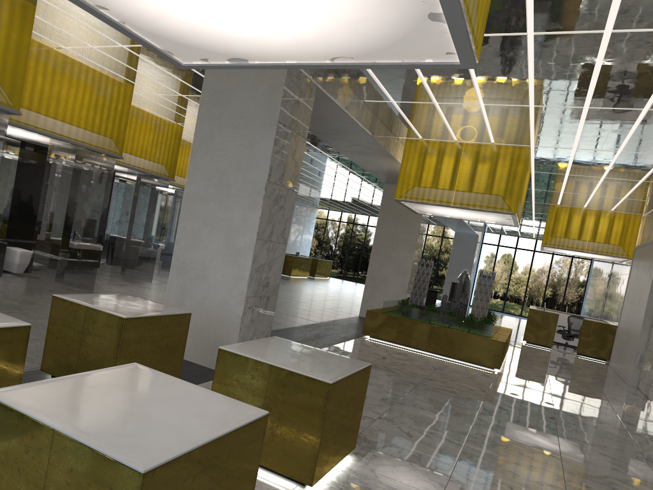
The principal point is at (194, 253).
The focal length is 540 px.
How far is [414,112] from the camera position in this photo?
1268cm

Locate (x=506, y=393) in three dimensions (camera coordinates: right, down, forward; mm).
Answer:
(6785, 3066, 11865)

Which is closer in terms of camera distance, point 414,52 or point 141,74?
point 414,52

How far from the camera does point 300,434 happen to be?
17.7 ft

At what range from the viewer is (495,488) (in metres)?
6.39

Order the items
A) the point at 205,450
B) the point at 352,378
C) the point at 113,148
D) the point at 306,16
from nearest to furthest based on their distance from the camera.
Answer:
the point at 205,450 → the point at 306,16 → the point at 352,378 → the point at 113,148

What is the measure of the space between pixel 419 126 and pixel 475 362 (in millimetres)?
6472

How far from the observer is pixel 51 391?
3612 millimetres

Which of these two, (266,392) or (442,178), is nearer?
(266,392)

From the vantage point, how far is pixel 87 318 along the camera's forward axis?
6.97 meters

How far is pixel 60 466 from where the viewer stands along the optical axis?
9.93ft

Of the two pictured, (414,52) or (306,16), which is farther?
(414,52)

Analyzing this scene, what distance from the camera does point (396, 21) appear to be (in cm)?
401

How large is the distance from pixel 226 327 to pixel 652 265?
50.3 feet

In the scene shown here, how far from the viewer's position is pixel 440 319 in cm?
1543

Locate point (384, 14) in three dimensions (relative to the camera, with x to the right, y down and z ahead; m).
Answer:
(1.38, -1.72, 3.93)

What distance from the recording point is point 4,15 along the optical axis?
9.65 metres

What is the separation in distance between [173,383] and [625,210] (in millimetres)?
23733

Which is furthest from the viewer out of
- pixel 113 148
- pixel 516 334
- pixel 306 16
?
pixel 516 334

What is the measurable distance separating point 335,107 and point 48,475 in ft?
33.3

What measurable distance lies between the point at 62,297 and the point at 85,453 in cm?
446

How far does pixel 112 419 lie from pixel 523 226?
36514mm

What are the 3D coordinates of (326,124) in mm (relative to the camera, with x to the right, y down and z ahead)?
(3215, -3105, 13152)
